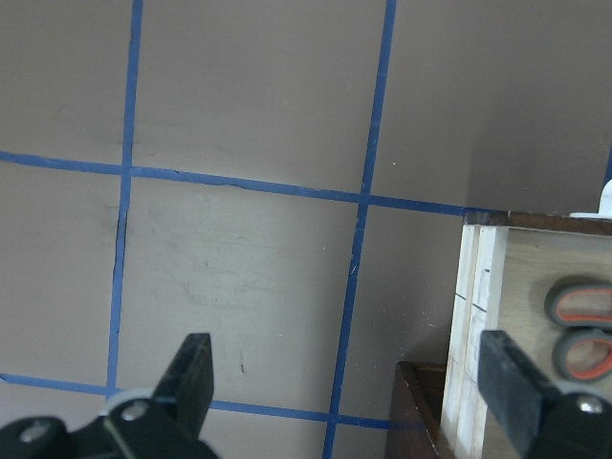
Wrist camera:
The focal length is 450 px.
Is the fingertip distance to the drawer at (413, 417) shorter than 20cm? Answer: no
